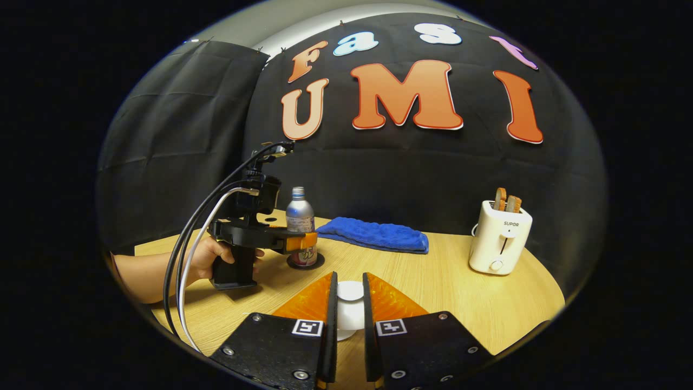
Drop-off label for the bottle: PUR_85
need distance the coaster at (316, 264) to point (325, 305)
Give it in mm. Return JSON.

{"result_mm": 306}

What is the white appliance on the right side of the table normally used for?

Toasting bread

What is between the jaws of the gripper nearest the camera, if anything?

A white, rounded object

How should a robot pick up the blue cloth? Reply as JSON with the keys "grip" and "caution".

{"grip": "pinch a raised fold and lift slowly", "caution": "keep it from dragging into nearby objects"}

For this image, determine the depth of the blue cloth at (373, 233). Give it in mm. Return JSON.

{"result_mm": 518}

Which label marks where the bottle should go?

The bottle should go to the place labelled PUR_85.

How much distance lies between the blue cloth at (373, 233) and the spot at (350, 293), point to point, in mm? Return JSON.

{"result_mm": 411}

